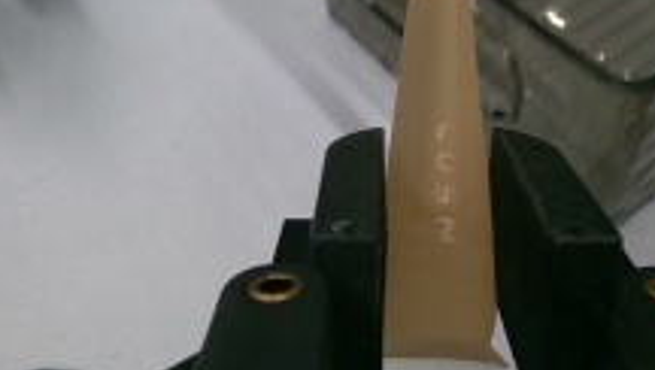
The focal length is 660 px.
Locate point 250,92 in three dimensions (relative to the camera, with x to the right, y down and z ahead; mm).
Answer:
(-30, -37, 263)

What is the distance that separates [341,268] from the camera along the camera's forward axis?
72 millimetres

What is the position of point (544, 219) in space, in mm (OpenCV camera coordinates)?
(24, 4, 72)

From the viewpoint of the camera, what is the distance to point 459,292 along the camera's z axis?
0.256ft

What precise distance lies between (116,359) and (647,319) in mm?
180

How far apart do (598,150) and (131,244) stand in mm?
154

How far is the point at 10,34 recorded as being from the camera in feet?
1.007

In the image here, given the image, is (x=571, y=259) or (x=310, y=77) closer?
(x=571, y=259)

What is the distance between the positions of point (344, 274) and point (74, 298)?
175 millimetres

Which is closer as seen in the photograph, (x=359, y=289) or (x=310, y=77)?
(x=359, y=289)

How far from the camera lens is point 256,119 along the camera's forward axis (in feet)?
0.834

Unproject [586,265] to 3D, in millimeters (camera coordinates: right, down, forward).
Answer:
(27, 8, 68)

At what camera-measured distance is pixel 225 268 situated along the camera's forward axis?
8.69 inches

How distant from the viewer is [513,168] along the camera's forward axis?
0.274 ft

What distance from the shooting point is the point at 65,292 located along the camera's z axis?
22.6 cm

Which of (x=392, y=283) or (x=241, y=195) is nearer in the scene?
(x=392, y=283)

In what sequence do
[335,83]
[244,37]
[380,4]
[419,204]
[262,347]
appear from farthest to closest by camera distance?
[244,37]
[335,83]
[380,4]
[419,204]
[262,347]

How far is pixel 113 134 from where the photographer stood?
0.262 m

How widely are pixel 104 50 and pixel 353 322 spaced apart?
252 mm

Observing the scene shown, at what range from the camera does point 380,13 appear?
0.233 meters

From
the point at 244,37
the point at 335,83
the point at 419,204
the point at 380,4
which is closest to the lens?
the point at 419,204

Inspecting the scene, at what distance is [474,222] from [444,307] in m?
0.012

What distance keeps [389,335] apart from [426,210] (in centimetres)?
1.6
